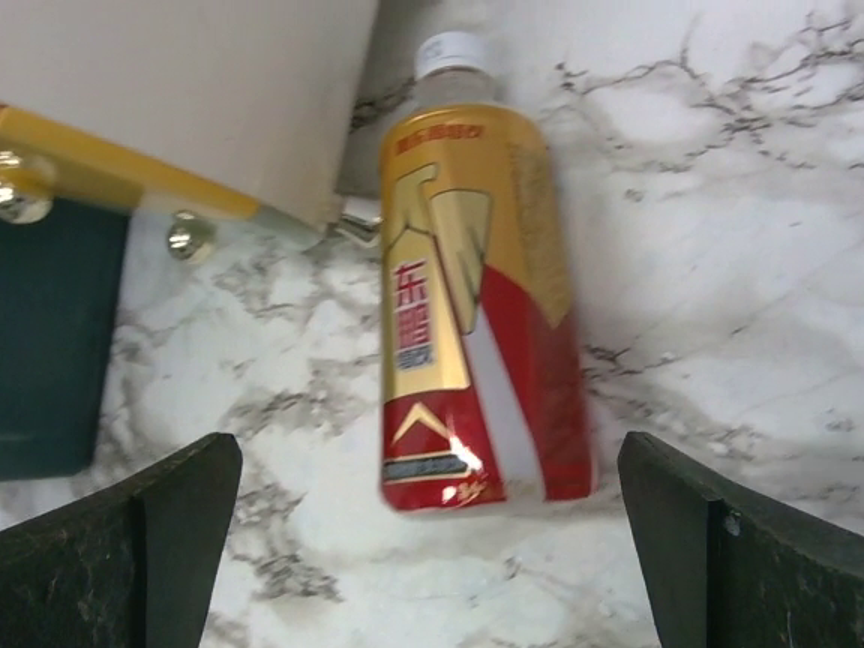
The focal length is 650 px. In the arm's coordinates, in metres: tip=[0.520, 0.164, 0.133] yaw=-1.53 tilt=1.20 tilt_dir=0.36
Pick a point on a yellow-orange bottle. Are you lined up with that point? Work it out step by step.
Yellow-orange bottle: at (488, 438)
Going straight down, the gripper lands at: (627, 462)
Error right in the picture ~ -0.017 m
Error up in the picture ~ 0.005 m
Picture right, in the arm's axes = (cos(yaw), sin(yaw)) = (cos(-1.53), sin(-1.53)) = (0.041, -0.999)
Picture up, in the arm's axes = (-sin(yaw), cos(yaw)) = (0.999, 0.041)
Move = error right * picture right + error up * picture up = -0.017 * (0.041, -0.999) + 0.005 * (0.999, 0.041) = (0.004, 0.017) m
Target = tip + move = (0.520, 0.164) + (0.004, 0.017) = (0.524, 0.181) m
Distance to move = sqrt(0.004**2 + 0.017**2) = 0.017 m
Lined up (within 0.02 m)? 0.017 < 0.02, so yes
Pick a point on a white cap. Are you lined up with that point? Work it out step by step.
White cap: at (456, 48)
Going straight down, the gripper lands at: (627, 462)
Error right in the picture ~ -0.037 m
Error up in the picture ~ 0.158 m
Picture right, in the arm's axes = (cos(yaw), sin(yaw)) = (cos(-1.53), sin(-1.53)) = (0.041, -0.999)
Picture up, in the arm's axes = (-sin(yaw), cos(yaw)) = (0.999, 0.041)
Move = error right * picture right + error up * picture up = -0.037 * (0.041, -0.999) + 0.158 * (0.999, 0.041) = (0.156, 0.043) m
Target = tip + move = (0.520, 0.164) + (0.156, 0.043) = (0.676, 0.207) m
Distance to move = sqrt(0.156**2 + 0.043**2) = 0.162 m
Lined up (within 0.02 m)? 0.162 >= 0.02, so no
